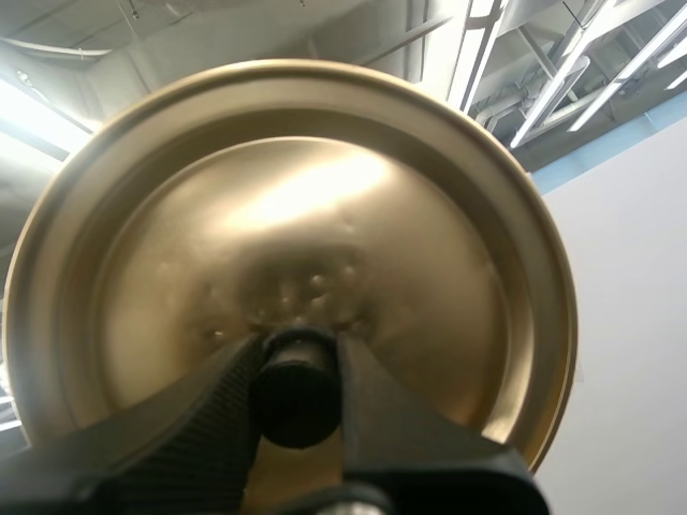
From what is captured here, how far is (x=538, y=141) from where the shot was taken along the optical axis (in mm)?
4555

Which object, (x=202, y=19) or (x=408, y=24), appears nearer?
(x=202, y=19)

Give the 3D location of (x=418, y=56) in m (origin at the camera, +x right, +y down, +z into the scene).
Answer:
(0.342, -1.022, 2.119)

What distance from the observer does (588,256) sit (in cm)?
49.2

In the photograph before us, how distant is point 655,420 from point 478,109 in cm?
391.5

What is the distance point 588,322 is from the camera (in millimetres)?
482

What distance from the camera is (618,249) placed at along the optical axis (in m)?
0.490

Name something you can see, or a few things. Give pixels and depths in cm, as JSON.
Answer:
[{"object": "stubby black knob", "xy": [296, 398], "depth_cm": 10.6}]

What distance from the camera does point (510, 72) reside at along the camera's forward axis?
3.526 metres

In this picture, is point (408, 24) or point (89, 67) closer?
point (89, 67)

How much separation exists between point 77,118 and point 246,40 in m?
0.689

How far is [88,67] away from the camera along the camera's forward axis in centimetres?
154.2

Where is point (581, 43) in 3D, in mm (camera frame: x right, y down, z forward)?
(1612, -1494, 2893)

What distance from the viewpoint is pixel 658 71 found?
4626mm

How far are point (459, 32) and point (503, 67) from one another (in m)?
1.651

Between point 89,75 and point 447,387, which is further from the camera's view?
point 89,75

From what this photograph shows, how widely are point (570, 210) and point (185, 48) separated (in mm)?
1589

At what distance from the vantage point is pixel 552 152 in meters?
4.523
